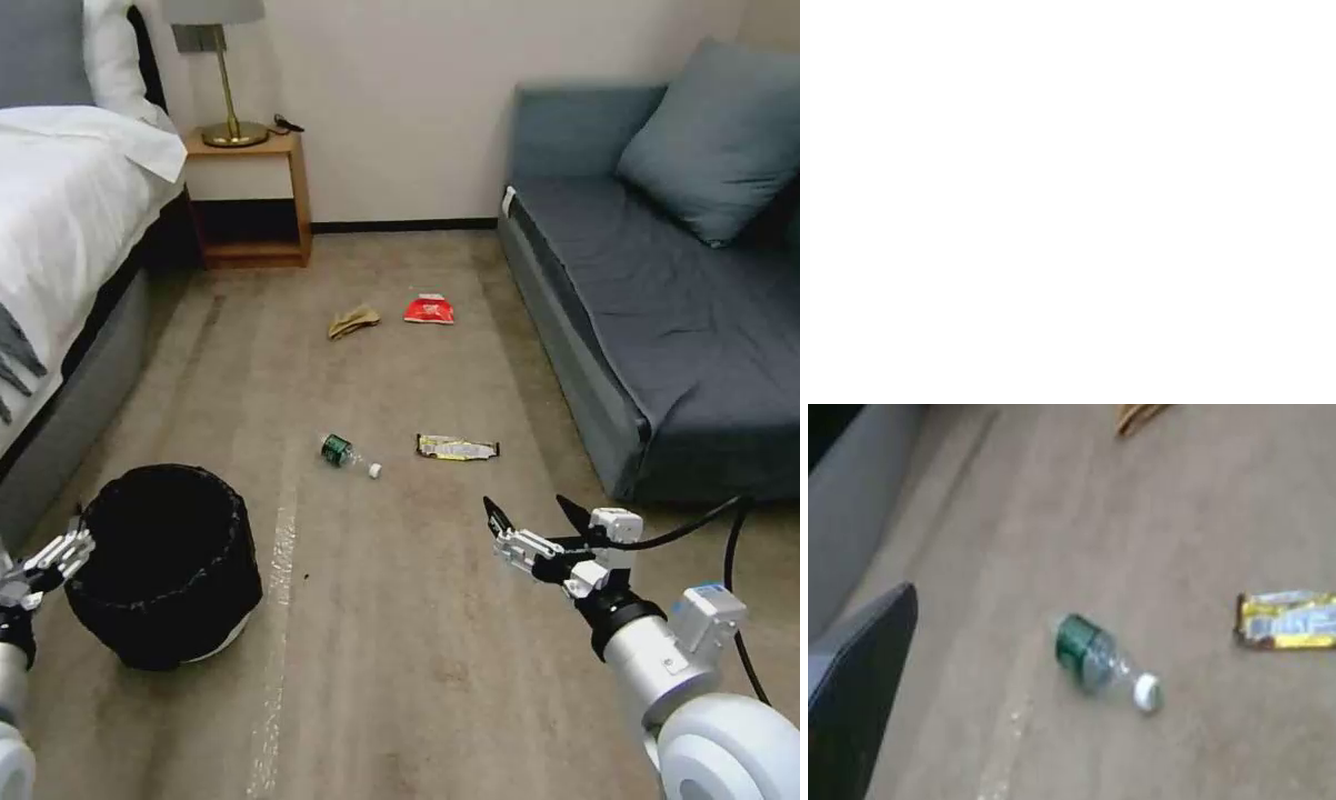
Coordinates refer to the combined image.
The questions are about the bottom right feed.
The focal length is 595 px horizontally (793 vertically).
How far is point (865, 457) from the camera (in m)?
1.337
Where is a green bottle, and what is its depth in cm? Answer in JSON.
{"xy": [1095, 661], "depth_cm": 75.6}
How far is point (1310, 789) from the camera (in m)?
0.585
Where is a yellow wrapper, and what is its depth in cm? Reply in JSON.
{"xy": [1312, 621], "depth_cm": 71.9}
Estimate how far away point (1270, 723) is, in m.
0.652
